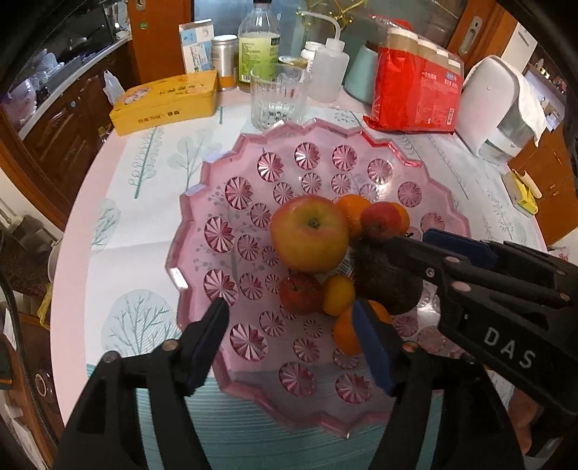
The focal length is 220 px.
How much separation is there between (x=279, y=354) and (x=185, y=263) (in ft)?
0.30

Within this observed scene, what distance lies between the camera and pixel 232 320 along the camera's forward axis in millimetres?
143

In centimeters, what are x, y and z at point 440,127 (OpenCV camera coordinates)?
(33.0, -25.4, 34.5)

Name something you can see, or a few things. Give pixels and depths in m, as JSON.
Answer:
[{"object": "big apple", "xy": [309, 233], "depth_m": 0.161}, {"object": "tabletop", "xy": [119, 202], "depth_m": 0.216}]

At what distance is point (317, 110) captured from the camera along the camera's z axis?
0.34 metres

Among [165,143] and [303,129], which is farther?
[165,143]

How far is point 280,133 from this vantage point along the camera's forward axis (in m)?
0.20

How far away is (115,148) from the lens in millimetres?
253

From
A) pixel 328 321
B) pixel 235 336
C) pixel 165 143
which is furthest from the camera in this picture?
pixel 165 143

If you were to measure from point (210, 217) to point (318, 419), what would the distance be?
0.16 meters

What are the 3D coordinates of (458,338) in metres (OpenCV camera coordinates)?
(0.052, 0.028, 0.048)

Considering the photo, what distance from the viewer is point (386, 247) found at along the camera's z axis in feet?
0.41

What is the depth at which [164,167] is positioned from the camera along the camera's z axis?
0.802 feet

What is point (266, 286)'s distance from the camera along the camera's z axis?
0.607 feet

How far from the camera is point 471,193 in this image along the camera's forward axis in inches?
12.53

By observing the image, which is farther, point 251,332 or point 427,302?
point 427,302

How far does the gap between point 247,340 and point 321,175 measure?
17.7 cm

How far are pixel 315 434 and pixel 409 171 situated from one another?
11.25 inches
